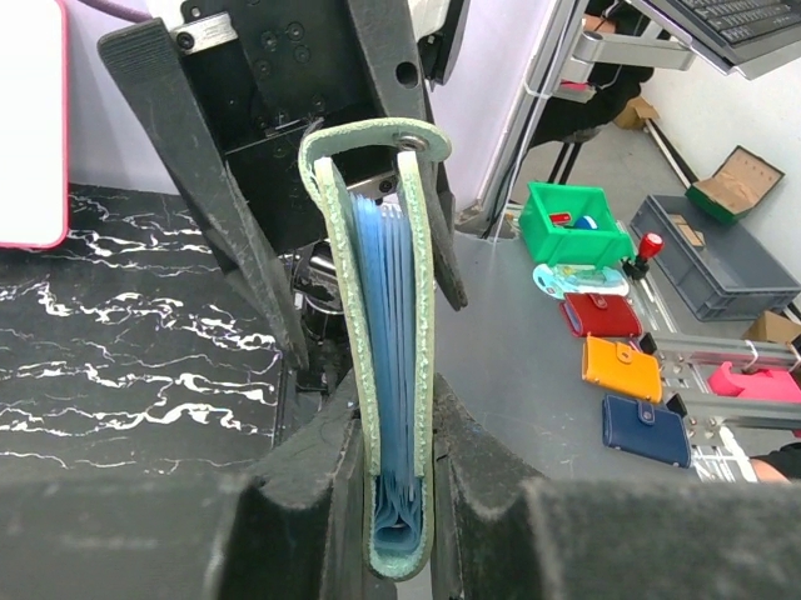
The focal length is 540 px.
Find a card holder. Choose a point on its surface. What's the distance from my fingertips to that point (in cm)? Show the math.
Where the fingertips would meet: at (398, 369), depth ≈ 14.9 cm
Card holder: at (621, 369), depth ≈ 74.1 cm
Ahead = object depth - fingertip depth = 74.1 - 14.9 = 59.2 cm
Right of the fingertips ≈ 29.7 cm
Down from the fingertips ≈ 7.0 cm
Total distance = sqrt(ahead^2 + right^2 + down^2) = sqrt(59.2^2 + 29.7^2 + 7.0^2) = 66.6 cm
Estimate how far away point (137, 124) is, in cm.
76.5
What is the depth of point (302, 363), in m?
0.176
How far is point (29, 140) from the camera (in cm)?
63.4
